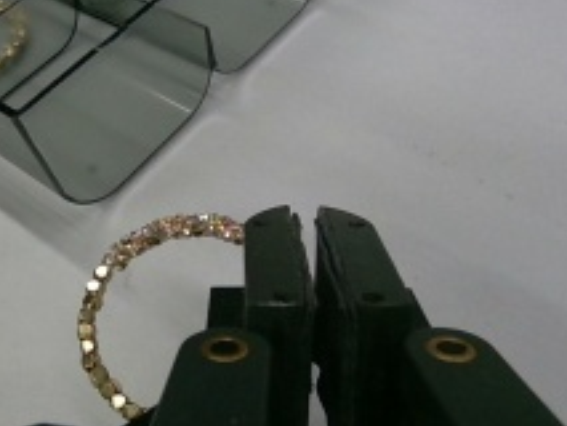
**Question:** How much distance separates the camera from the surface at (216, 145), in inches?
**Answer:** 6.8 in

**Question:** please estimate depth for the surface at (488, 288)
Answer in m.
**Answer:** 0.141 m

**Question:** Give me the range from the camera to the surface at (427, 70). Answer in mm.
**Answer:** 185 mm

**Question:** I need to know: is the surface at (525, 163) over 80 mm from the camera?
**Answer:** Yes

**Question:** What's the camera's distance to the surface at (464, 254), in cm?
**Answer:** 14.7 cm

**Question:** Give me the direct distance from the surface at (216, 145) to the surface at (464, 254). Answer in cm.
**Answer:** 7.6 cm

